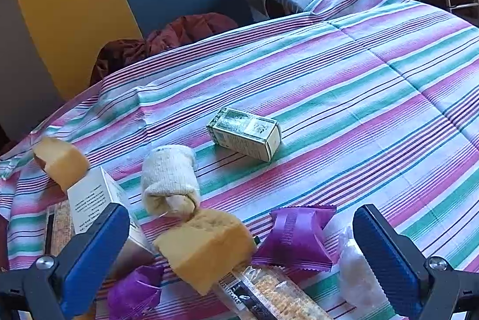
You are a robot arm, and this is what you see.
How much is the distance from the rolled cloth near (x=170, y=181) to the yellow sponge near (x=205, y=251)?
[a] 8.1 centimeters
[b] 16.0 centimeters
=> [a] 8.1 centimeters
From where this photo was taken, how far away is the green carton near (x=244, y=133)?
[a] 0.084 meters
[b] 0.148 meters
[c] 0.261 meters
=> [c] 0.261 meters
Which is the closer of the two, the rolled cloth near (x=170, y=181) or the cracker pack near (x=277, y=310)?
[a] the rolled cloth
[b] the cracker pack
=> [b] the cracker pack
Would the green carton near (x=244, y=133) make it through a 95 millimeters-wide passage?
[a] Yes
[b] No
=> [a] Yes
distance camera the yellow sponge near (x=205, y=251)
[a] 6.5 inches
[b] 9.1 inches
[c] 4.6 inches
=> [a] 6.5 inches
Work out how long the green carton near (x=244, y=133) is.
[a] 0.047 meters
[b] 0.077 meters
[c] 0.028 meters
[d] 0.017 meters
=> [b] 0.077 meters
